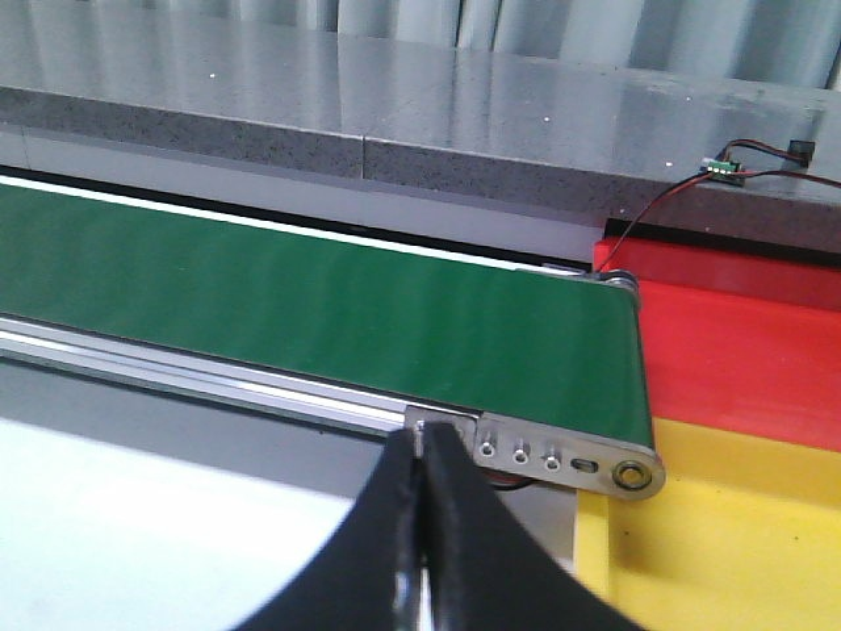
**In the photo, does the yellow tray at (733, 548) appear to the left of the hand? Reply YES or NO.**
NO.

**Looking at this wrist-camera photo, should the end effector go up or down to be pointed right at the yellow tray?**
Camera frame says down.

**Would the gripper still be short of the yellow tray after advancing 200mm in the direction it points? Reply YES or NO.**
NO.

